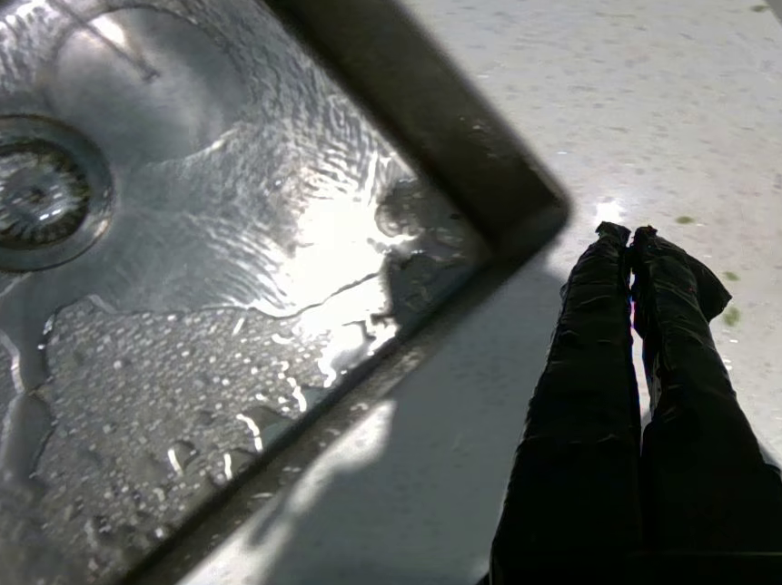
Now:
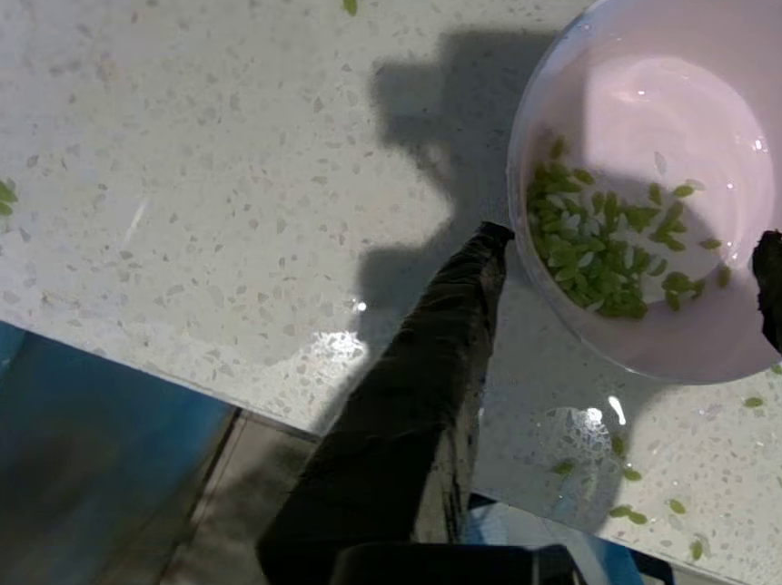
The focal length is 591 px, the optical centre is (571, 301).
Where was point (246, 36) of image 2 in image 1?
out of view
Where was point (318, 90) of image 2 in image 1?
out of view
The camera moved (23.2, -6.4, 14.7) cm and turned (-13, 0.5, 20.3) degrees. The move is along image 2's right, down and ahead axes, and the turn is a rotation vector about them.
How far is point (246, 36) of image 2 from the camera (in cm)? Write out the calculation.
Match in image 1: out of view, so can't triangulate
Depth by eye ≈ 19.1 cm
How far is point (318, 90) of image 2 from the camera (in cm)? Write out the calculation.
Match in image 1: out of view, so can't triangulate
Depth by eye ≈ 19.8 cm
